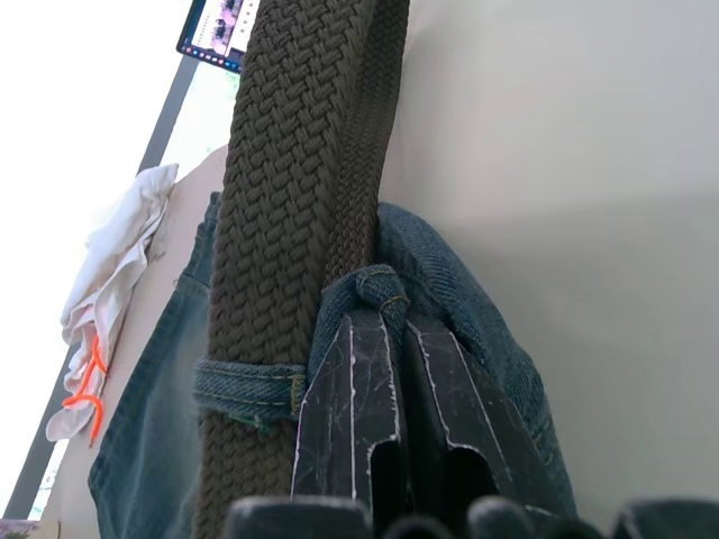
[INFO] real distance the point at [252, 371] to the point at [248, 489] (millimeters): 28
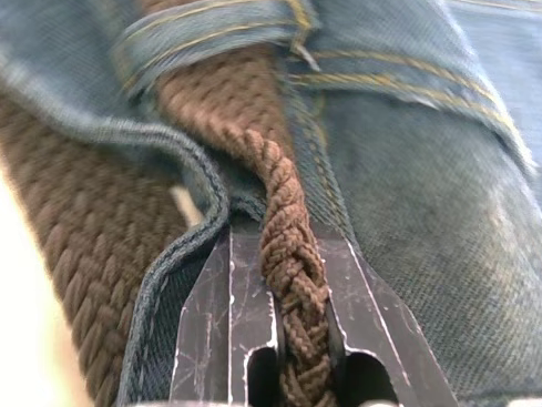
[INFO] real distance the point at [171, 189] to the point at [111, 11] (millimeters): 48
